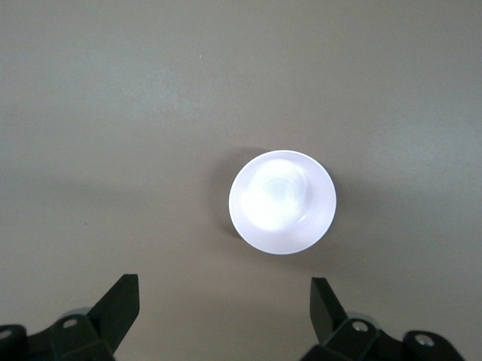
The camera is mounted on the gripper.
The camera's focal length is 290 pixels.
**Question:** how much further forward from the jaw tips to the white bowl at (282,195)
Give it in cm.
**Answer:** about 20.3 centimeters

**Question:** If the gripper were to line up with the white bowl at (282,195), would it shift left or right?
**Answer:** right

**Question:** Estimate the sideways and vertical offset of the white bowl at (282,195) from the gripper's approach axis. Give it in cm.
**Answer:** right by 5.8 centimeters; up by 2.9 centimeters

